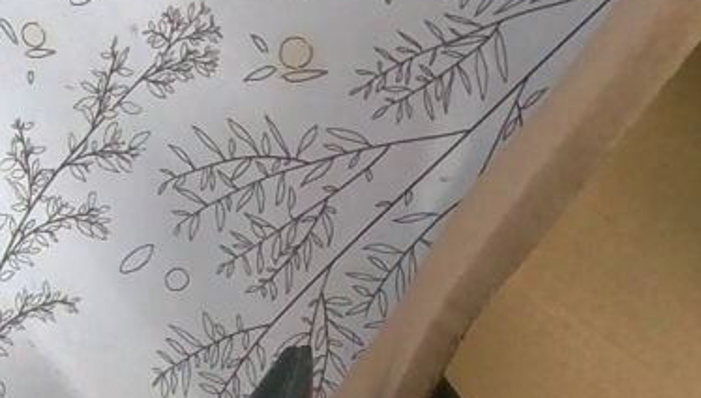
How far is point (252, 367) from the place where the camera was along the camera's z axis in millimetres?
199

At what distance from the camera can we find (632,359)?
0.166 m

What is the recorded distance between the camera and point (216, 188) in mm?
194

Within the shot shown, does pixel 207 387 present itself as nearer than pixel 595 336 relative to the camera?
No

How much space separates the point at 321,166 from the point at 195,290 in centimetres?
4.5

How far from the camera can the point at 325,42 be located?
183 mm

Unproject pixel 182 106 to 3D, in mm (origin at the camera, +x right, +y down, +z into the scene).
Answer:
(-39, -21, 192)

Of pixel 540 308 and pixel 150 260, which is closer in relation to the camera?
pixel 540 308

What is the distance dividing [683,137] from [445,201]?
0.173 ft

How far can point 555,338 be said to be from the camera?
0.165 meters

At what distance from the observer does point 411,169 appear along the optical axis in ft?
0.603

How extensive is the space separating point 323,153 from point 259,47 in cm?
2.8

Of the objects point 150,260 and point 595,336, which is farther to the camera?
point 150,260

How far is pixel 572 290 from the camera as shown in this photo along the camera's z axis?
6.40 inches

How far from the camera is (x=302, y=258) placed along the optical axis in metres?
0.192

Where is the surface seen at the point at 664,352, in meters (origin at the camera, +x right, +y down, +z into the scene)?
(0.066, 0.032, 0.165)

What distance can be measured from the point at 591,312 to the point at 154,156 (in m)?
0.107

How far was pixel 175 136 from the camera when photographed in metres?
0.194

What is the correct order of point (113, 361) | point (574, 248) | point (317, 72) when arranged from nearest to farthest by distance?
point (574, 248) < point (317, 72) < point (113, 361)

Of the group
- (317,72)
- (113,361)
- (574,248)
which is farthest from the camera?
(113,361)

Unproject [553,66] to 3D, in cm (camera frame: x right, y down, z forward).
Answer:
(4.4, -2.8, 17.4)

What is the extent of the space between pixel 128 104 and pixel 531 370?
11.1cm
